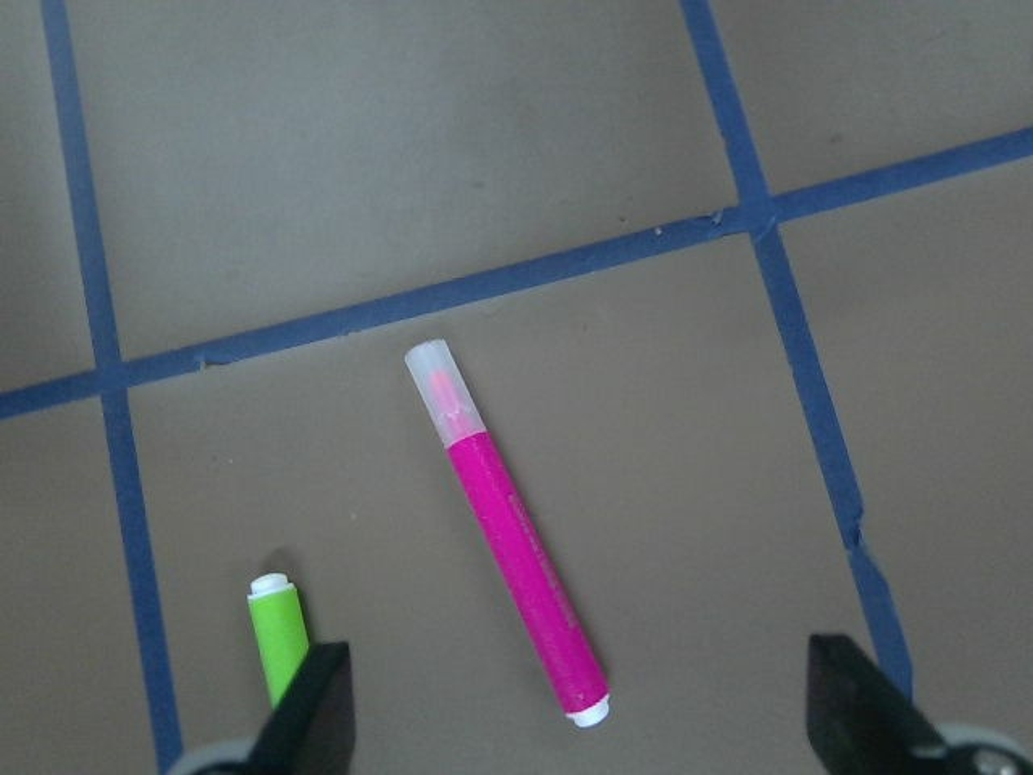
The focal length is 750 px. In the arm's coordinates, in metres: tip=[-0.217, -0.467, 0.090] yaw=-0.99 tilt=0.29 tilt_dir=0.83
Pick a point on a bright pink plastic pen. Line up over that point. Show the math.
Bright pink plastic pen: at (551, 620)
Going straight down, the gripper lands at: (578, 610)
Gap right in the image ≈ -0.009 m
Gap up in the image ≈ -0.003 m
Image right, in the arm's axes = (cos(yaw), sin(yaw)) = (cos(-0.99), sin(-0.99)) = (0.549, -0.836)
Image up, in the arm's axes = (-sin(yaw), cos(yaw)) = (0.836, 0.549)
Move = gap right × image right + gap up × image up = -0.009 × (0.549, -0.836) + (-0.003) × (0.836, 0.549) = (-0.007, 0.006) m
Goal = tip + move = (-0.217, -0.467) + (-0.007, 0.006) = (-0.224, -0.461) m
Length of the move = √((-0.007)² + 0.006²) = 0.009 m
Lined up before the move (within 0.02 m)? 0.009 < 0.02, so yes
